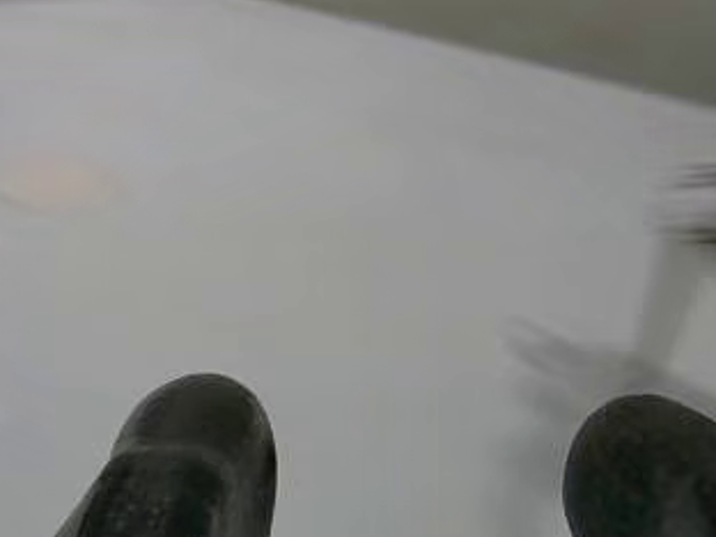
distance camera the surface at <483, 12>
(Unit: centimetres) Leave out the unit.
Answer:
87.5
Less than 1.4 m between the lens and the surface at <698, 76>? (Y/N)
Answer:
Y
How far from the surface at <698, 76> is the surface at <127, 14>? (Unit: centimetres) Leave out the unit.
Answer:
49.5
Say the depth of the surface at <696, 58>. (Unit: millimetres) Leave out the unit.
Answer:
843
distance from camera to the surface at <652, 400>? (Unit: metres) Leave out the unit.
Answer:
0.098
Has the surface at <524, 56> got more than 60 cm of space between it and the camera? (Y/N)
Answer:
Y
